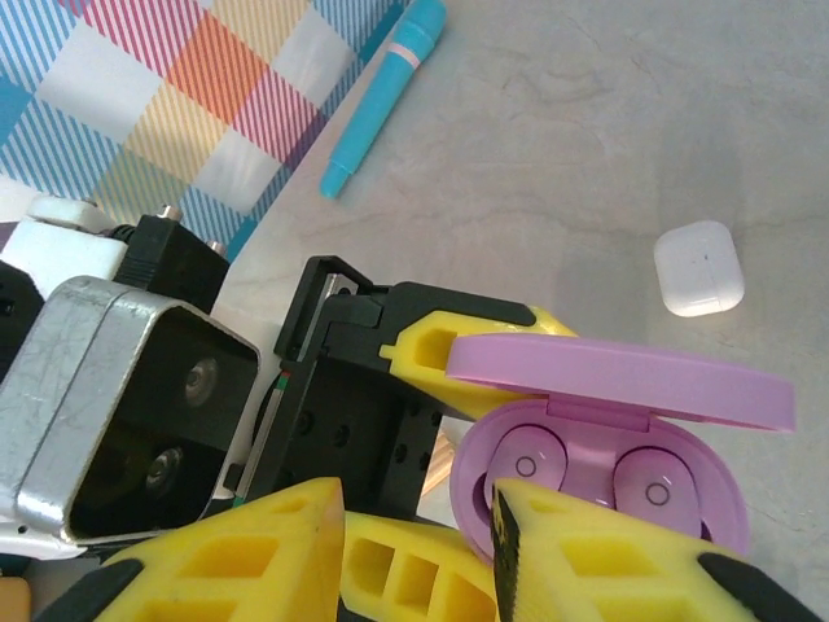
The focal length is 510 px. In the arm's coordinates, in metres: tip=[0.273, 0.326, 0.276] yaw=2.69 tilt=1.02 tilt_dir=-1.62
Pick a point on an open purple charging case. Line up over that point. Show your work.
Open purple charging case: at (584, 443)
Spot straight below the gripper: (473, 512)
Gap right in the picture ≈ 0.024 m
Gap up in the picture ≈ 0.013 m
Picture right, in the arm's axes = (cos(yaw), sin(yaw)) = (cos(2.69), sin(2.69)) = (-0.900, 0.436)
Picture up, in the arm's axes = (-sin(yaw), cos(yaw)) = (-0.436, -0.900)
Move = gap right · picture right + gap up · picture up = 0.024 · (-0.900, 0.436) + 0.013 · (-0.436, -0.900) = (-0.027, -0.001) m
Target = tip + move = (0.273, 0.326) + (-0.027, -0.001) = (0.246, 0.325) m
Distance to move = √((-0.027)² + (-0.001)²) = 0.027 m
Lined up to begin with (within 0.02 m)? 0.027 ≥ 0.02, so no
